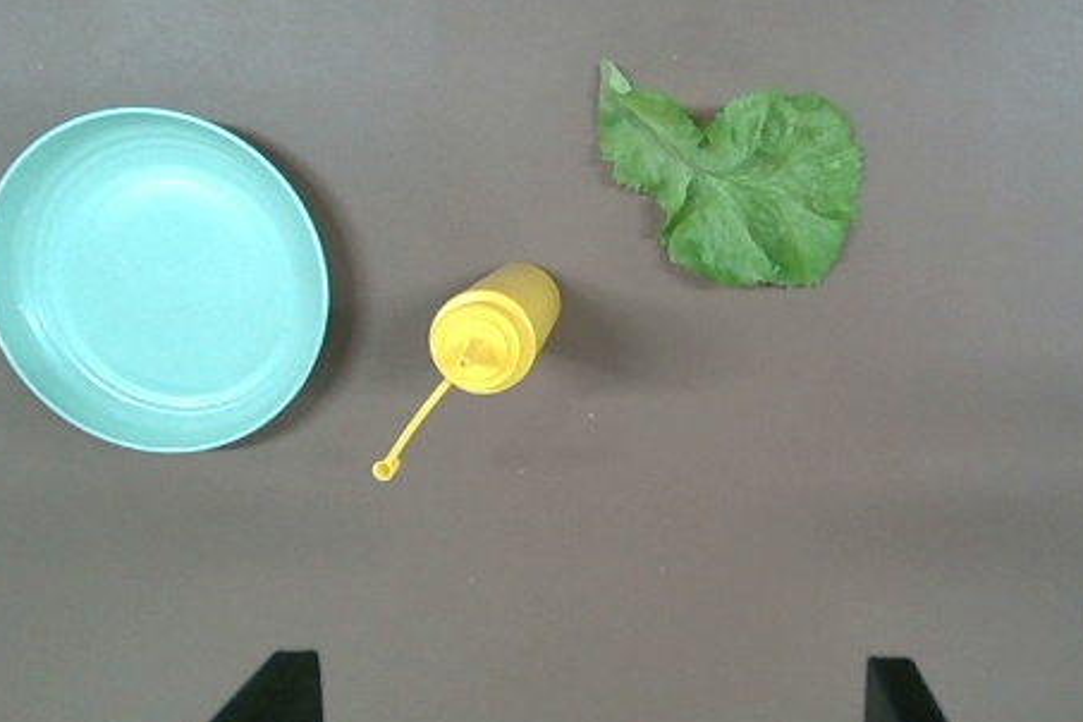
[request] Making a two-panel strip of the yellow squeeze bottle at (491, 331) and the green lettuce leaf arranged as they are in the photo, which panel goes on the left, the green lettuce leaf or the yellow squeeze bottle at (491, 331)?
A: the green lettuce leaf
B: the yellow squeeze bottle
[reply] B: the yellow squeeze bottle
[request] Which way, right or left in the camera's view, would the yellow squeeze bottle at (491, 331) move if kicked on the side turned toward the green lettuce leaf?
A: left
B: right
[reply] A: left
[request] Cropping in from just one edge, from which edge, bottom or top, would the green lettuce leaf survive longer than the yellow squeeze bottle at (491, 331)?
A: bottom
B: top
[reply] A: bottom
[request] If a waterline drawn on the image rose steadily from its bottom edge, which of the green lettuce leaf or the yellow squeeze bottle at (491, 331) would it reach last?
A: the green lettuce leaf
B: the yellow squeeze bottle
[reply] A: the green lettuce leaf
